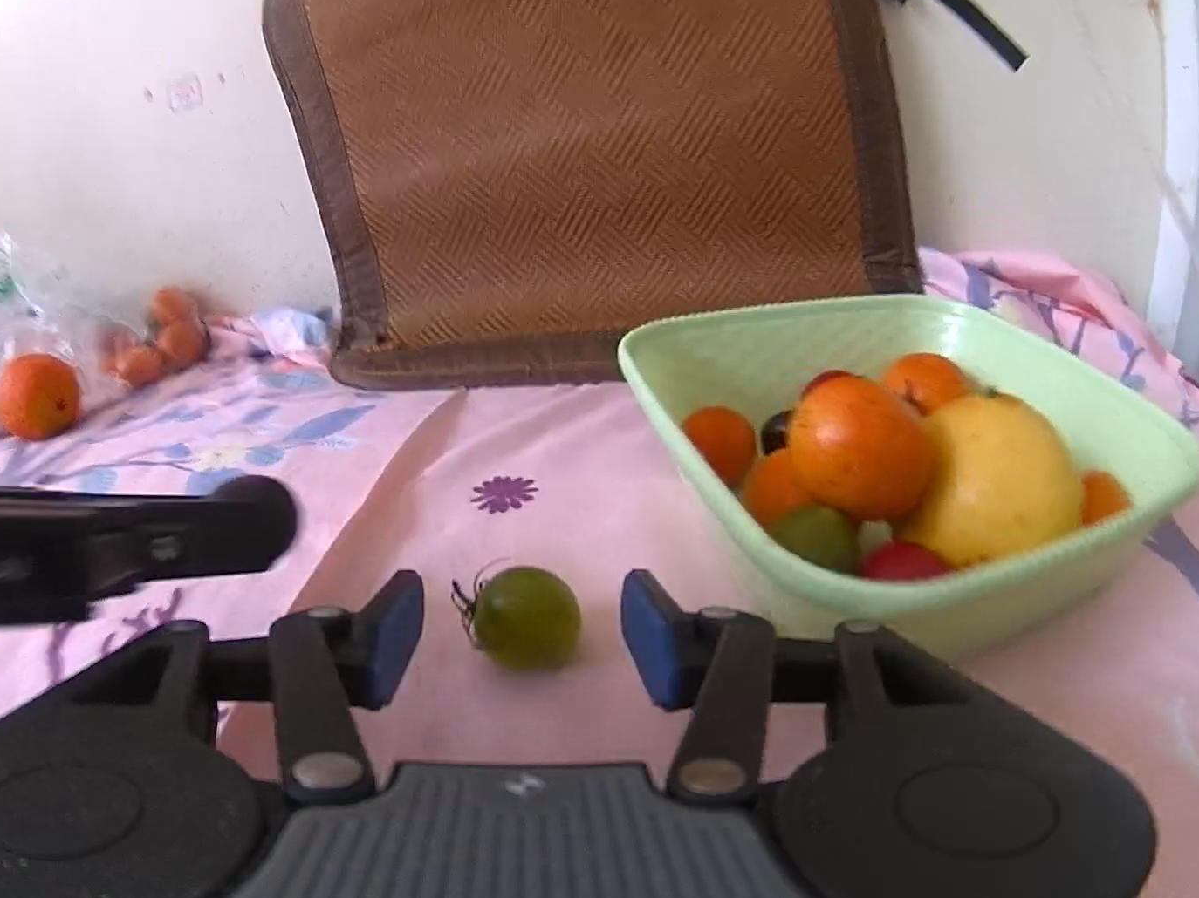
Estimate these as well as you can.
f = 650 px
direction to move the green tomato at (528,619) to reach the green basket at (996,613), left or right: right
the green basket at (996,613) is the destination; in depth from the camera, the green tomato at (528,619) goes closer
